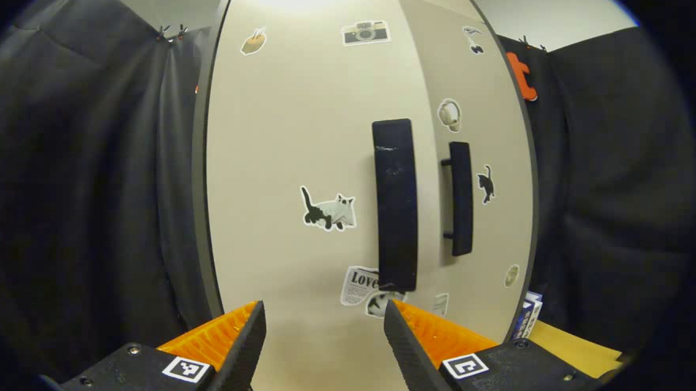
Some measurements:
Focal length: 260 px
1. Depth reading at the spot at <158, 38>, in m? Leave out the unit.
0.576
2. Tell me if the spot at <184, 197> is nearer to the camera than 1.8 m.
Yes.
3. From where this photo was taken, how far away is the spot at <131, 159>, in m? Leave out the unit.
0.571
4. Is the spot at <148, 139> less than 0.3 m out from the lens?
No.
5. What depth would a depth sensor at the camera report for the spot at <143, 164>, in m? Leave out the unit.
0.626
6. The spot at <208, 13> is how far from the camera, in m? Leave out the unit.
0.682
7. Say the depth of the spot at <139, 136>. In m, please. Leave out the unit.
0.601
